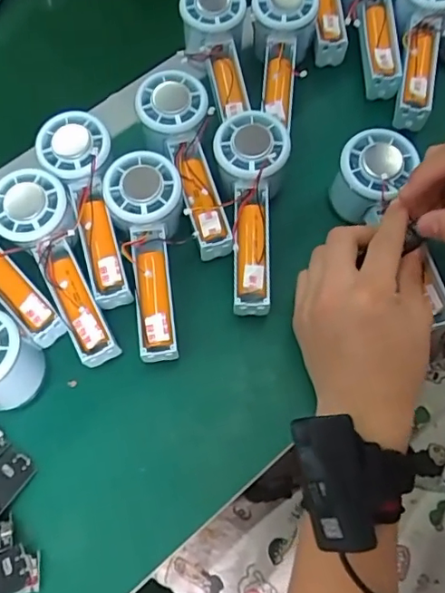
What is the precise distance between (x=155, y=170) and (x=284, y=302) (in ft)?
0.462

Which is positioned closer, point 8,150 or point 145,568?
point 145,568

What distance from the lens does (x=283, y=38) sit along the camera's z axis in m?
0.466

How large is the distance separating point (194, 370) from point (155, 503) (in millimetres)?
95

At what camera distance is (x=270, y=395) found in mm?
397

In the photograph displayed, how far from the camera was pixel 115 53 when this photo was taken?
0.823m

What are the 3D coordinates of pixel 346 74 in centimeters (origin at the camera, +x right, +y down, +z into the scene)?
(11.6, -20.7, 49.9)

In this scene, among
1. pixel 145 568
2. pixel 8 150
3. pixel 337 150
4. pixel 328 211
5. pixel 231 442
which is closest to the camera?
pixel 145 568

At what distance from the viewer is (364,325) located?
1.050 feet

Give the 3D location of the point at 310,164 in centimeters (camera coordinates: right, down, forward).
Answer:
(7.9, -11.9, 48.4)

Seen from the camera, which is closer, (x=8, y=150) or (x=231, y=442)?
(x=231, y=442)

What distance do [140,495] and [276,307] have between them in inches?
6.58

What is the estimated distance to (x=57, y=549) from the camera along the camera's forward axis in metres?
0.358

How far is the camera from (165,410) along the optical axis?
395mm

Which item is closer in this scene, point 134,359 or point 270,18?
point 134,359

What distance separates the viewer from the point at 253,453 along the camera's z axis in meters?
0.384

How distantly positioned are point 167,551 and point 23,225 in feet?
0.804

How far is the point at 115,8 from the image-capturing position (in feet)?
2.462

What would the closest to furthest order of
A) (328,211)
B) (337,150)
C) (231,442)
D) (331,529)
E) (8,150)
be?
(331,529)
(231,442)
(328,211)
(337,150)
(8,150)

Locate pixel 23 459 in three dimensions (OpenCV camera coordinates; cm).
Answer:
(-13.9, 11.3, 37.7)

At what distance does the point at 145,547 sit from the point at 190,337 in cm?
14.5

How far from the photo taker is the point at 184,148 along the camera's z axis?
0.434 metres

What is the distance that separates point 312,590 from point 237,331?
17.6 centimetres
